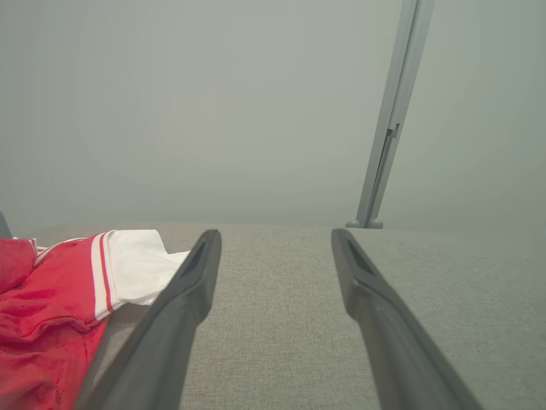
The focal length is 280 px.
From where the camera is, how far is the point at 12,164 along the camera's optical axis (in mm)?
637

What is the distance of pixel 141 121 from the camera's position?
620mm

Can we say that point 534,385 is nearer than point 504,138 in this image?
Yes

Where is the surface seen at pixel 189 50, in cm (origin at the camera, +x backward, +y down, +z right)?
(-57.2, -31.1, -16.9)

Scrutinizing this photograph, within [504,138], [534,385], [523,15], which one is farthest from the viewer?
[504,138]

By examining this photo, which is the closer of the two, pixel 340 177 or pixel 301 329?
pixel 301 329

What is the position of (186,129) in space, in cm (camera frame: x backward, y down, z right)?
(-63.4, -16.9, -19.4)

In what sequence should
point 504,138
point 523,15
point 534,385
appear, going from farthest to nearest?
1. point 504,138
2. point 523,15
3. point 534,385

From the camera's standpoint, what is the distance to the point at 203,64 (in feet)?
1.918

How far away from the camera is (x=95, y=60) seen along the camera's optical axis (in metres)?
0.565

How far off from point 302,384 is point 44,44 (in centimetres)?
73.6

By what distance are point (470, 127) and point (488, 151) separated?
0.091 metres

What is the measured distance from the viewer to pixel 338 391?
19.6 centimetres

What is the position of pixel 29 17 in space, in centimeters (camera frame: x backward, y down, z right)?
(-52.3, -35.8, -46.3)

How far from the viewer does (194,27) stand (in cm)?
55.6

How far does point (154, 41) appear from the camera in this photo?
22.08 inches

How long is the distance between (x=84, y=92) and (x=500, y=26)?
908 mm

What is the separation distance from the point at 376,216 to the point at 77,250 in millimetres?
694

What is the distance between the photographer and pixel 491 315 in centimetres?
27.3

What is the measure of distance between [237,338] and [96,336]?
0.109 metres

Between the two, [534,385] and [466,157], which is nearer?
[534,385]

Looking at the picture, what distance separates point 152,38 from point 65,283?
0.512 m

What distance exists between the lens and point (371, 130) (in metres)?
0.666
